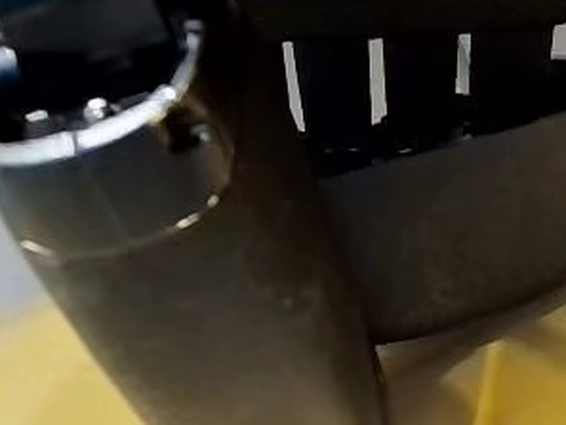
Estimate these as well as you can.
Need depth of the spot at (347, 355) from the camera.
7.7 centimeters
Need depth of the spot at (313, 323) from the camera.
7.1 centimeters
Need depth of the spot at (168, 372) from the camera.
7.1 centimeters
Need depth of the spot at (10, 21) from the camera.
6.3 centimeters
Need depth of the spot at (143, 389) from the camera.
7.5 centimeters
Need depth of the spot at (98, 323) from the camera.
7.0 centimeters
